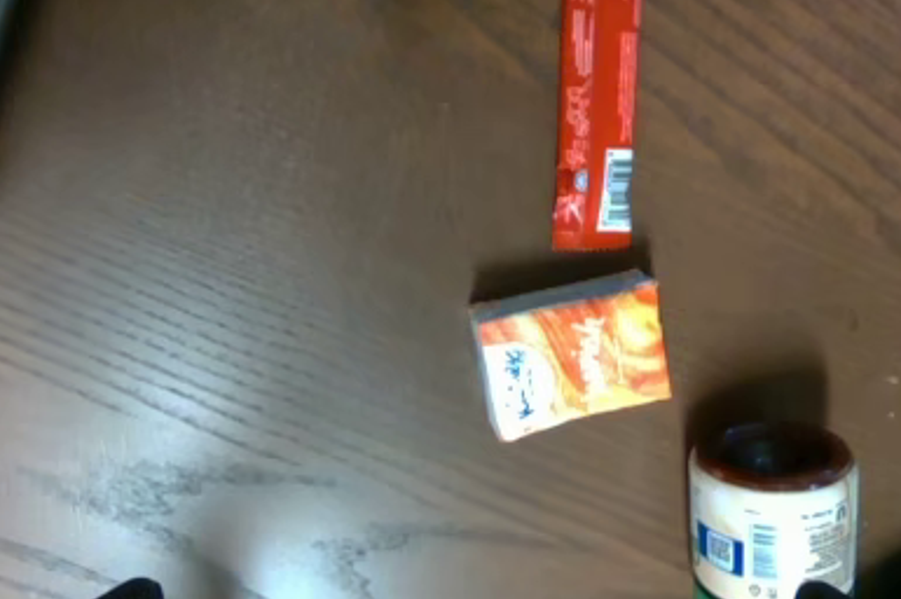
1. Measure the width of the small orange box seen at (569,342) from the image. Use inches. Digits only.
2.8
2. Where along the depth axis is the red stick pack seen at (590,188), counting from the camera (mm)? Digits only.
299
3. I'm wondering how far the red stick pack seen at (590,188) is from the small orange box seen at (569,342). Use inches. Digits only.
2.4
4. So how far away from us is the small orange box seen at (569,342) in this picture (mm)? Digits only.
293
